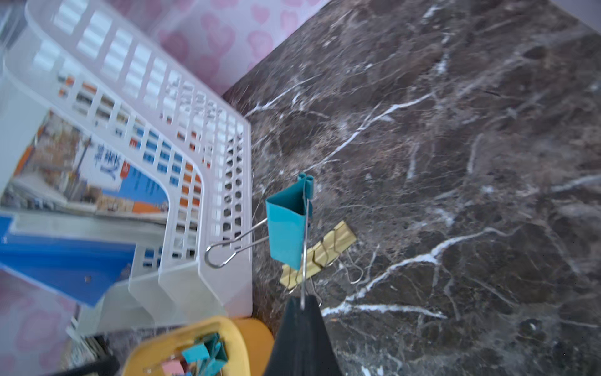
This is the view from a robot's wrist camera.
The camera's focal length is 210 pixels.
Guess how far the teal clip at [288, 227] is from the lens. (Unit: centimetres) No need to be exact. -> 13 centimetres from the camera.
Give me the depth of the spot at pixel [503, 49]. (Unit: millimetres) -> 227 millimetres from the camera.
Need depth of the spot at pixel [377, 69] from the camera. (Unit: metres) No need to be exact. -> Estimated at 0.30 metres.
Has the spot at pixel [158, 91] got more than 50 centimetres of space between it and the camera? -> Nope
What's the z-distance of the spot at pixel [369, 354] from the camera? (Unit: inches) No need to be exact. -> Roughly 8 inches.
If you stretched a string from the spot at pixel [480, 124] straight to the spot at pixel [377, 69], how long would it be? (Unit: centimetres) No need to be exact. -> Close to 15 centimetres.
